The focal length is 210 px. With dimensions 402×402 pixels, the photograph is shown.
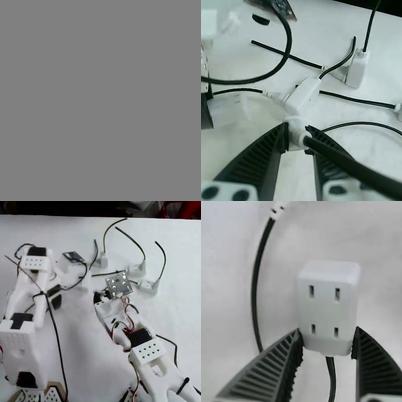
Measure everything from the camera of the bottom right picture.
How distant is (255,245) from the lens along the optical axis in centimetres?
11.6

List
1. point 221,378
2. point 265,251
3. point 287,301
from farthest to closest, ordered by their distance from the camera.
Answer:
1. point 221,378
2. point 287,301
3. point 265,251

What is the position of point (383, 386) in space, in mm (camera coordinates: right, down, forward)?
(32, 33, 83)

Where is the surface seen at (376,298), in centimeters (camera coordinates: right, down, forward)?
(5.2, -0.2, 14.5)

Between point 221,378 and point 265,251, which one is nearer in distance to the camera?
point 265,251

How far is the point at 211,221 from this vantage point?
107 mm

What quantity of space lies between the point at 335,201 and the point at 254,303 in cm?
7.7

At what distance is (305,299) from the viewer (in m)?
0.110

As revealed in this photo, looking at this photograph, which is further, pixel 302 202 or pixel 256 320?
pixel 256 320

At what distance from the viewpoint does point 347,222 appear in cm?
11.3

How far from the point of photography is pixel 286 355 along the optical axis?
0.349 ft

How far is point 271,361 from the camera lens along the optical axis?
0.327 ft

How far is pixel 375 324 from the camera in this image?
159mm

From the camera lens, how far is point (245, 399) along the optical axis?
0.084 m

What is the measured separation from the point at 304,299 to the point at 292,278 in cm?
2.5

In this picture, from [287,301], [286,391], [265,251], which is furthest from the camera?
[287,301]

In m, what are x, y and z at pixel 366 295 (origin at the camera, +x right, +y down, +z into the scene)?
(0.044, -0.004, 0.142)

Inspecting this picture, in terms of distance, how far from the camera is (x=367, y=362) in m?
0.095

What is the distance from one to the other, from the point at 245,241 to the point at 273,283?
29 mm

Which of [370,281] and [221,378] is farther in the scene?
[221,378]

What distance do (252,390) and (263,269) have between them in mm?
66

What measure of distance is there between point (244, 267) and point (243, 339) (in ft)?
0.191

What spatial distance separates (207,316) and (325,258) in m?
0.085
